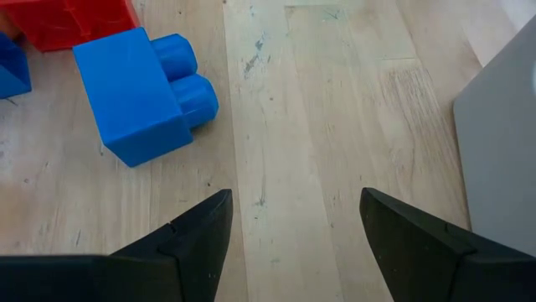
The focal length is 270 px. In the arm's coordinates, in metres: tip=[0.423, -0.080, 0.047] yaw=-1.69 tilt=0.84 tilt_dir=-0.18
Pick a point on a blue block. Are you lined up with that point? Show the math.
Blue block: at (143, 93)
Spot straight below the gripper: (284, 221)
Offset right in the picture ≈ -0.073 m
Offset up in the picture ≈ 0.053 m
Picture right, in the arm's axes = (cos(yaw), sin(yaw)) = (cos(-1.69), sin(-1.69)) = (-0.119, -0.993)
Picture up, in the arm's axes = (-sin(yaw), cos(yaw)) = (0.993, -0.119)
Move = offset right × picture right + offset up × picture up = -0.073 × (-0.119, -0.993) + 0.053 × (0.993, -0.119) = (0.061, 0.066) m
New position = tip + move = (0.423, -0.080) + (0.061, 0.066) = (0.484, -0.014) m
Distance to move = √(0.061² + 0.066²) = 0.090 m
Lined up (within 0.02 m)? 0.090 ≥ 0.02, so no
